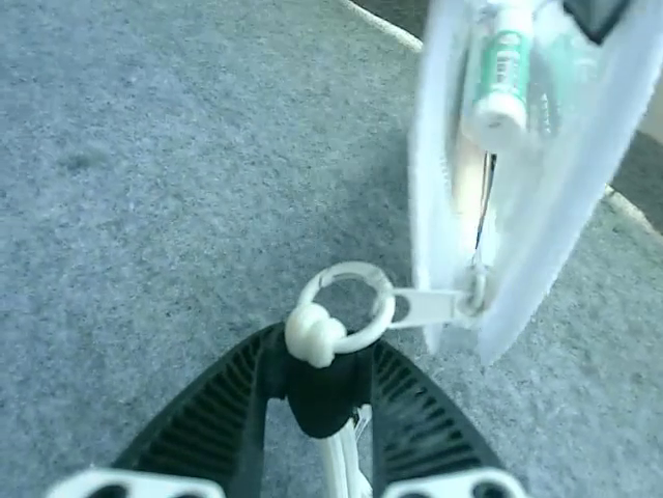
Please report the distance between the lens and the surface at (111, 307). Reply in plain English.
About 22.0 centimetres from the camera.
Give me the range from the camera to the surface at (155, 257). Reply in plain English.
About 24.0 centimetres.
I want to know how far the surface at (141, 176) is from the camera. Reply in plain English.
The camera is 27.1 centimetres from the surface at (141, 176).
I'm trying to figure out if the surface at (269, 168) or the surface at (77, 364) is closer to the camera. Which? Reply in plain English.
Going with the surface at (77, 364).
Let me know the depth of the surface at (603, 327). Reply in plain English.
It's about 26.1 centimetres away.
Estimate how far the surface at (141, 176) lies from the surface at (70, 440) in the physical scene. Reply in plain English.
14.6 centimetres or so.
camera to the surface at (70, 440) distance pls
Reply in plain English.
18.4 centimetres from the camera.
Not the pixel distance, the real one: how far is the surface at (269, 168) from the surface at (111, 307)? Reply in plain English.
roughly 12.3 centimetres
